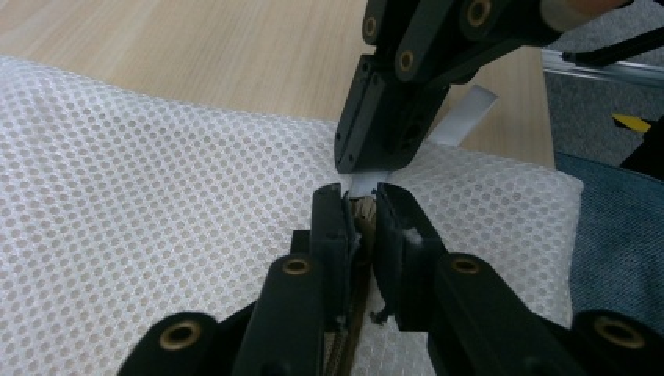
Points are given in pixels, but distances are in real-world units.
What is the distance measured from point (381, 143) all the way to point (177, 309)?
81 millimetres

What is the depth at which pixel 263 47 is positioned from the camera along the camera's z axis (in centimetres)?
16.2

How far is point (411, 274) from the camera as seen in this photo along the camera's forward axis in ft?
0.226

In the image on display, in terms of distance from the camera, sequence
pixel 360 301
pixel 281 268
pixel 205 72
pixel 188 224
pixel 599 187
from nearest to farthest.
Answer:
pixel 281 268 < pixel 360 301 < pixel 188 224 < pixel 205 72 < pixel 599 187

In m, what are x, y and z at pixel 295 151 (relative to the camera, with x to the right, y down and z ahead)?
(-0.014, -0.014, 0.127)

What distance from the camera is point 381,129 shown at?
10.1cm

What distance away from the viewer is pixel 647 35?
1.085 meters

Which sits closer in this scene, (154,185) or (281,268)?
(281,268)

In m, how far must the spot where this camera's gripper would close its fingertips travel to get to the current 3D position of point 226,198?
0.047

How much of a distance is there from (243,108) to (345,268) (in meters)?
0.098

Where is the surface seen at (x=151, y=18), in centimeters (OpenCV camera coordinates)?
(-9.1, -8.5, 16.9)

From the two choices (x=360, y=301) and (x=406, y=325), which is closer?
(x=406, y=325)

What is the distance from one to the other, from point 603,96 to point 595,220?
126.7 cm

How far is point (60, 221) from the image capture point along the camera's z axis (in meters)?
0.114

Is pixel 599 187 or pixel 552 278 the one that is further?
pixel 599 187

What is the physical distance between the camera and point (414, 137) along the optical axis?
105mm

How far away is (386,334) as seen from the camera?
90mm

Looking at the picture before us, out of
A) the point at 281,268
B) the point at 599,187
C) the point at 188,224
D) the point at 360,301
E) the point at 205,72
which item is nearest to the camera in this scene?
the point at 281,268

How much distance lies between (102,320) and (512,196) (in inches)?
5.32

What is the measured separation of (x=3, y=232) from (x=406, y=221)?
0.128 meters

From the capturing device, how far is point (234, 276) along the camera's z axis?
4.25 inches

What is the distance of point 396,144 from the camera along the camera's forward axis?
0.346ft

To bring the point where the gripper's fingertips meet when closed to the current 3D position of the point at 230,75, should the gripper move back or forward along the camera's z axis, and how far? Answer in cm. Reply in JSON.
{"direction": "forward", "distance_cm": 3.9}

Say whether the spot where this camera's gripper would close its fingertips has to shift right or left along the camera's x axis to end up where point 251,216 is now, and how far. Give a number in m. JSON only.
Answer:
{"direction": "left", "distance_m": 0.037}

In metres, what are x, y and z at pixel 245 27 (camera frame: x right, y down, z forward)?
(-0.043, -0.080, 0.168)

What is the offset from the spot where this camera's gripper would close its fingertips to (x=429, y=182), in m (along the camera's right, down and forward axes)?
(0.024, -0.009, 0.005)

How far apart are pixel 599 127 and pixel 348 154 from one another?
1280 mm
